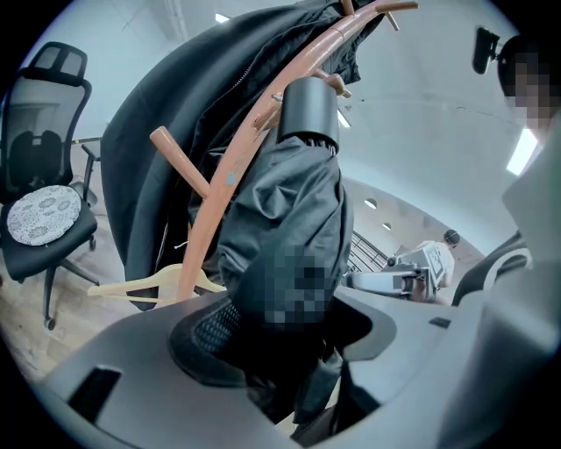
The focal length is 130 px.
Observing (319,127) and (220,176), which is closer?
(319,127)

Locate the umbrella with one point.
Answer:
[285, 203]

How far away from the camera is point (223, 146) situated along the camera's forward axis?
6.55 inches

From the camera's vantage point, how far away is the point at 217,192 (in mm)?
151

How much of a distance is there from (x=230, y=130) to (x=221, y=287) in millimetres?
367

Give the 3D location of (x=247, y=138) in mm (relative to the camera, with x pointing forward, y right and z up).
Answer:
(131, -39, 96)

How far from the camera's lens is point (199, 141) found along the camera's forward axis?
0.463ft

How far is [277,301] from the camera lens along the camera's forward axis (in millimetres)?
68

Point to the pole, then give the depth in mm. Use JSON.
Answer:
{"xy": [220, 197], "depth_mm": 157}

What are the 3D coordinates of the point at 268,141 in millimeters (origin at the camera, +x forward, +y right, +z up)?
(156, -18, 107)

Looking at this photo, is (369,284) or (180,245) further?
(180,245)

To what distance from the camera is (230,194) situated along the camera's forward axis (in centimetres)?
16.6

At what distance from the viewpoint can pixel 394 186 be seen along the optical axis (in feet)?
8.154

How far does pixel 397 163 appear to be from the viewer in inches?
94.58

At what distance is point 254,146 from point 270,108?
0.152ft

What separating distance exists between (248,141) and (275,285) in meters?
0.147

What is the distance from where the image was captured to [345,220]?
0.250 feet

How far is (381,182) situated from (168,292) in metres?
3.907

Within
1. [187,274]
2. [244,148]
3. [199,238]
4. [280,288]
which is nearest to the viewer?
[280,288]
